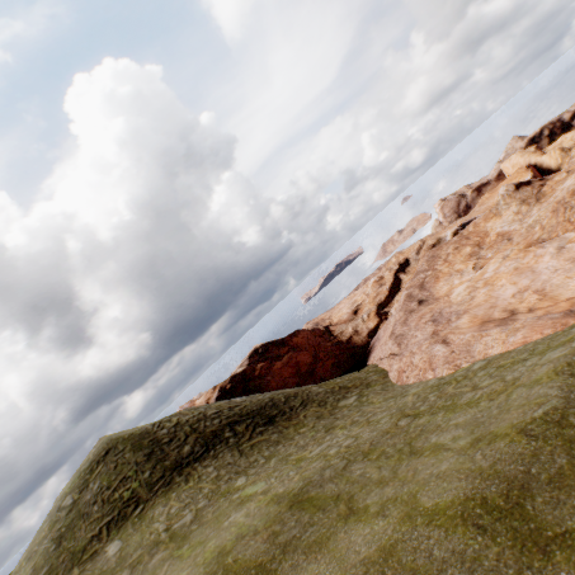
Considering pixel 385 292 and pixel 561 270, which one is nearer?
pixel 561 270

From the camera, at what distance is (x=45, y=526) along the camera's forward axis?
88.2ft

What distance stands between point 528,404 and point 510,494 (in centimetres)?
377

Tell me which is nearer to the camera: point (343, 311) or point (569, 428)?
point (569, 428)

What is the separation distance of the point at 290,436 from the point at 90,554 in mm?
11946

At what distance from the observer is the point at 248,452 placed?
24.3 meters

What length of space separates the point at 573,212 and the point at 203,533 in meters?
29.8

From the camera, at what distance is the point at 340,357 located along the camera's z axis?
155 feet

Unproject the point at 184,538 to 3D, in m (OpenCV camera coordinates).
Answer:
(-4.53, 11.31, 18.27)

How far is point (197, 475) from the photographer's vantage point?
23.7 metres

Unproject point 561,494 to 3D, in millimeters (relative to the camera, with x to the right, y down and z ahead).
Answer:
(5619, 4248, 7771)

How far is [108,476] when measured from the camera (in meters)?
26.5

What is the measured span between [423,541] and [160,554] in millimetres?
14743

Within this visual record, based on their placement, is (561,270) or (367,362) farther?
(367,362)

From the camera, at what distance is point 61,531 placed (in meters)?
24.6

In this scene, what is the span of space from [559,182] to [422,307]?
2043 cm

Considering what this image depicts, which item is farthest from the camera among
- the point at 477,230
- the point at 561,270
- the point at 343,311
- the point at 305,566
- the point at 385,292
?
the point at 343,311

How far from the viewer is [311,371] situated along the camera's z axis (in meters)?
45.6

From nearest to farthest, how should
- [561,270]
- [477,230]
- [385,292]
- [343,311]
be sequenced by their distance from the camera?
[561,270] < [477,230] < [385,292] < [343,311]

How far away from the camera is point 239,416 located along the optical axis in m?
28.6

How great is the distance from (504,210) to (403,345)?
24368 mm

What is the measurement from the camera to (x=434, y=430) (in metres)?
14.5

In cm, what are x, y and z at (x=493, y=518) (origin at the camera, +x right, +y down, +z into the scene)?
(426, 479, 794)
